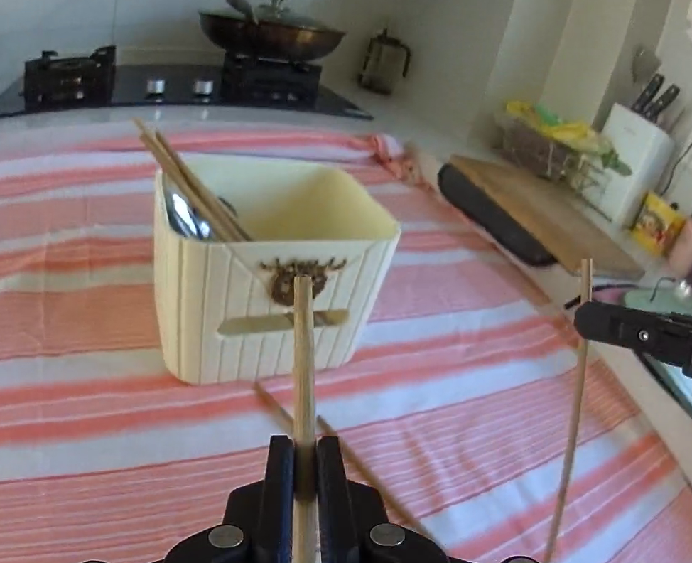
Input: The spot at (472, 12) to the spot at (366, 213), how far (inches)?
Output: That's roughly 34.3 inches.
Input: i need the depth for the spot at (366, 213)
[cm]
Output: About 34.4 centimetres from the camera.
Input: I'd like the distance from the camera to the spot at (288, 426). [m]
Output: Close to 0.298 metres.
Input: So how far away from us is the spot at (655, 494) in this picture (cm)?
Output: 32.5 centimetres or so.
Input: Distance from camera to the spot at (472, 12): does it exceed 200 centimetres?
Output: No
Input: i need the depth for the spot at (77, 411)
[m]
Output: Roughly 0.252 metres.
